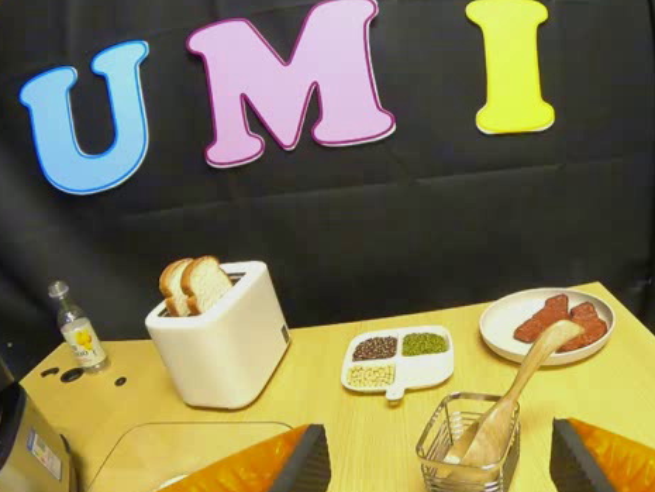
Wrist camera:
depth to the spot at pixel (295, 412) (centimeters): 57.8
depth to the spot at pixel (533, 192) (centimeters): 83.6
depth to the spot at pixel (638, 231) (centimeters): 85.9
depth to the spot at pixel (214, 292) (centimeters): 62.7
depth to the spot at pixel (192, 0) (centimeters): 72.6
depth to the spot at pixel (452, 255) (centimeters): 87.7
